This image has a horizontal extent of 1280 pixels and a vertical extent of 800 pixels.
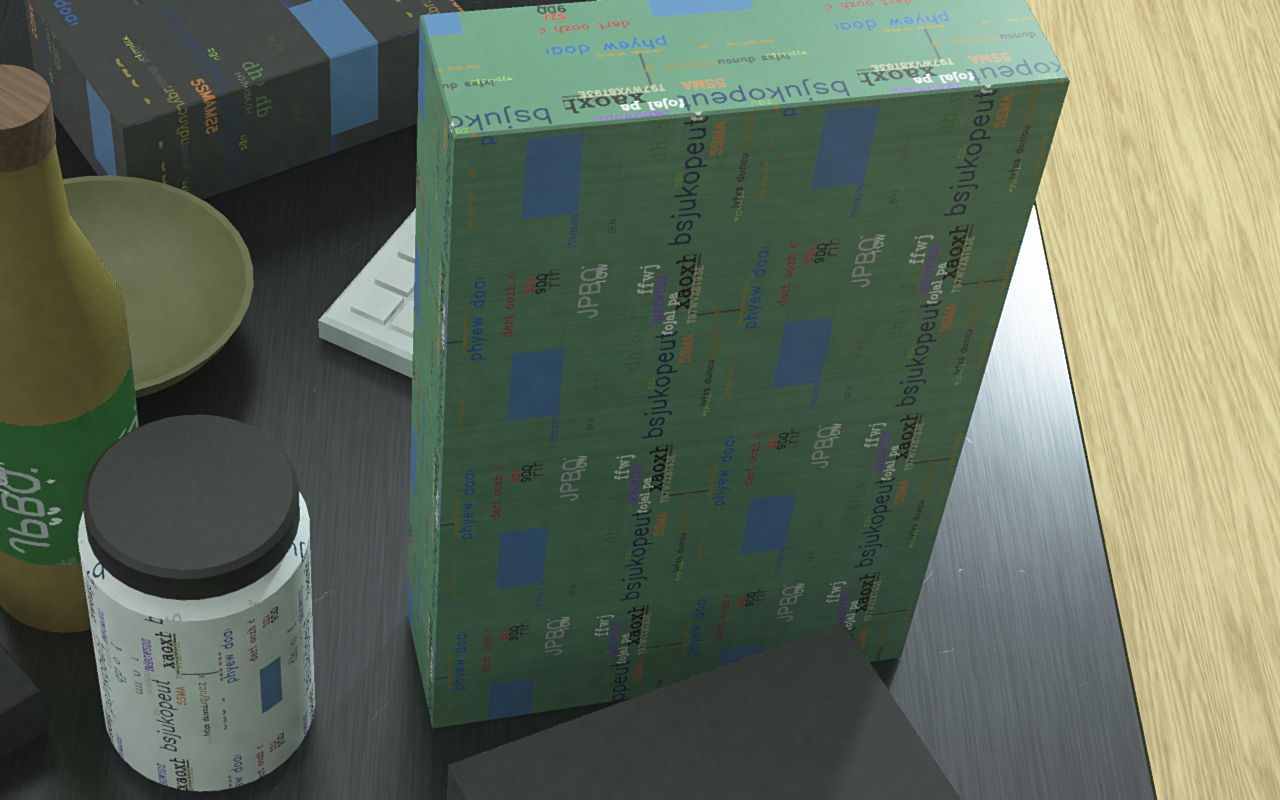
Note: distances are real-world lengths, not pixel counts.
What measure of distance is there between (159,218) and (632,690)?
29.8cm

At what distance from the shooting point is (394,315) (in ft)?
3.092

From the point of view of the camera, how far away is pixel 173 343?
36.79 inches

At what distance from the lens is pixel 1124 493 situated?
6.718ft

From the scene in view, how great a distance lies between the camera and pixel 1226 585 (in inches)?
78.20

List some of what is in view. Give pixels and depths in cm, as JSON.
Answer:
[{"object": "box", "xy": [700, 326], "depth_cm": 69.6}]

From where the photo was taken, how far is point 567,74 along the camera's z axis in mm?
637

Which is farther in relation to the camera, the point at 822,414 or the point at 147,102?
the point at 147,102

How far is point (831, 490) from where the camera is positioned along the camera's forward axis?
77.5 centimetres

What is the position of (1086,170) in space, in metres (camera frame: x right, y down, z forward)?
(0.458, -0.235, 2.340)

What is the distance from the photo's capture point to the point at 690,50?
0.649 meters

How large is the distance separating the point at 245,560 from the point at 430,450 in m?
0.070

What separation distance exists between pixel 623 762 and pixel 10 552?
0.248 m

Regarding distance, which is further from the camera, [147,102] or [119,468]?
[147,102]

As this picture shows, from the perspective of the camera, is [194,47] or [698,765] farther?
[194,47]

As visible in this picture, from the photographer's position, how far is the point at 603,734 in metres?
0.712

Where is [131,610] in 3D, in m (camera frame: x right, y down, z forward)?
(-0.161, 0.066, 0.721)
